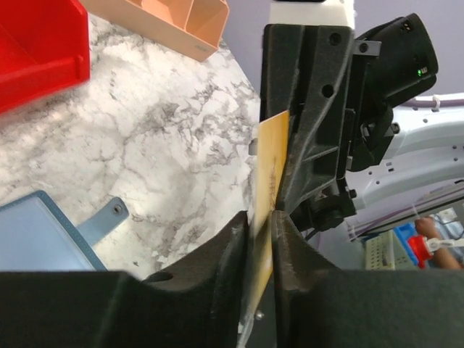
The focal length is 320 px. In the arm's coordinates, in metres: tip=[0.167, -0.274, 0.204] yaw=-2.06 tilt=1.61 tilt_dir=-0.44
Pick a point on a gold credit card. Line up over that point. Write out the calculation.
Gold credit card: pixel (272, 138)
Spot straight below the gripper: (54, 310)
Error right in the picture ≈ -0.024 m, ignoring height (the point only appears right of the landing spot because of the viewpoint)
Error up in the picture ≈ 0.015 m
Picture right, in the arm's axes = (cos(yaw), sin(yaw)) = (cos(-2.06), sin(-2.06)) = (-0.470, -0.883)
Picture up, in the arm's axes = (-sin(yaw), cos(yaw)) = (0.883, -0.470)
Move = error right × picture right + error up × picture up = -0.024 × (-0.470, -0.883) + 0.015 × (0.883, -0.470) = (0.025, 0.014) m
Target = tip + move = (0.167, -0.274) + (0.025, 0.014) = (0.192, -0.260) m
Distance to move = √(0.025² + 0.014²) = 0.029 m
Lined up before moving (within 0.02 m)? 0.029 ≥ 0.02, so no
